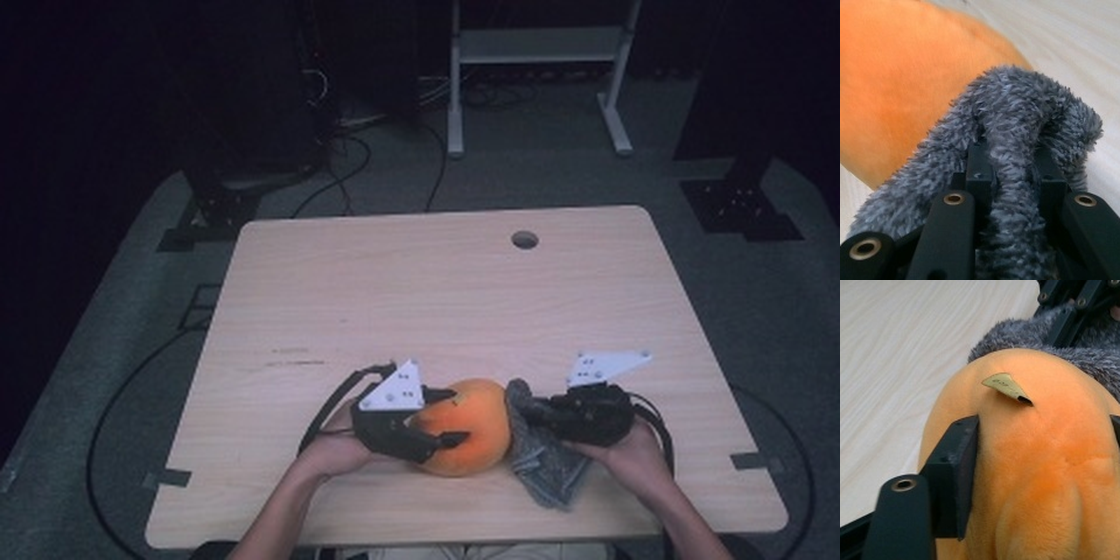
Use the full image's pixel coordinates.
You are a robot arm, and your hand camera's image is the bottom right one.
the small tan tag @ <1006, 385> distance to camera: 9 cm
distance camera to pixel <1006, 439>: 9 cm
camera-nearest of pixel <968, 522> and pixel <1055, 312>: pixel <968, 522>
